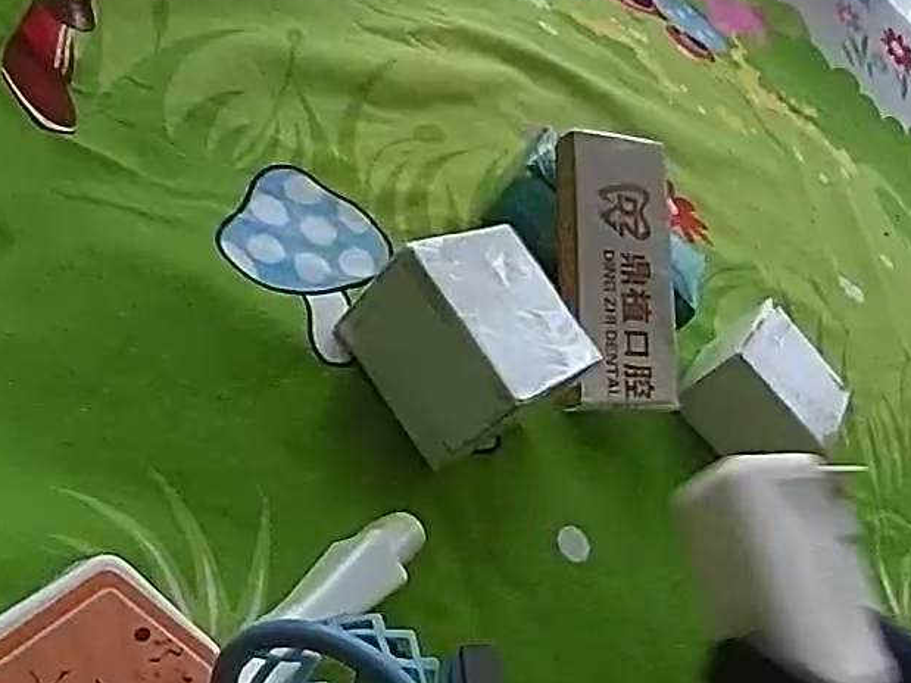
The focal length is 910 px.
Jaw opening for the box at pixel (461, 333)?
around 49 mm
